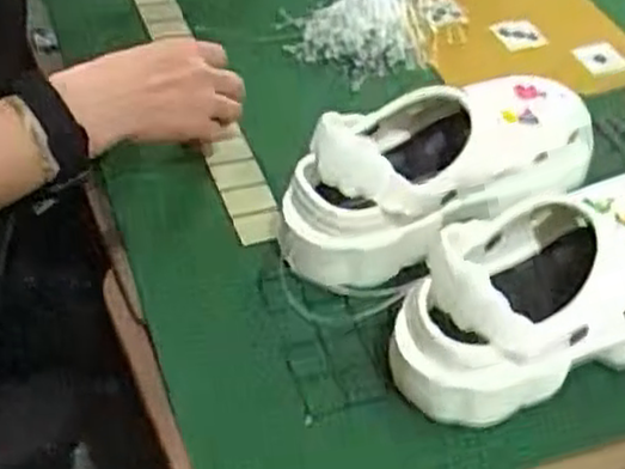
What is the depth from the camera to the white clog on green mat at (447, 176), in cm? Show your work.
Edges: (279, 219), (593, 137)
Actual size across the view ≈ 24.1 cm
Size in the image = √((593 − 279)² + (219 − 137)²) = 325 px
Focal length ≈ 870 px
Distance from the camera = focal length × actual size ÷ size in the image = 870 × 24.1 ÷ 325 = 64.5 cm
